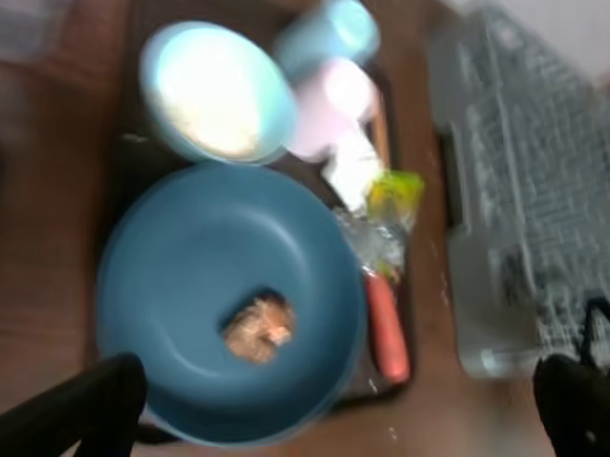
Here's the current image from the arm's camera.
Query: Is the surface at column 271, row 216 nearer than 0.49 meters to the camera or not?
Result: yep
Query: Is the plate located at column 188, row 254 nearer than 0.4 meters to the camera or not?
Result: yep
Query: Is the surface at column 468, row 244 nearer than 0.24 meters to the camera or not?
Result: nope
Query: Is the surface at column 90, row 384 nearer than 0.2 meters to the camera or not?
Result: yep
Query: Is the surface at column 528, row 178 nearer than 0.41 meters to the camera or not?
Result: nope
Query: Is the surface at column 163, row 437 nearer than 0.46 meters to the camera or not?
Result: yep
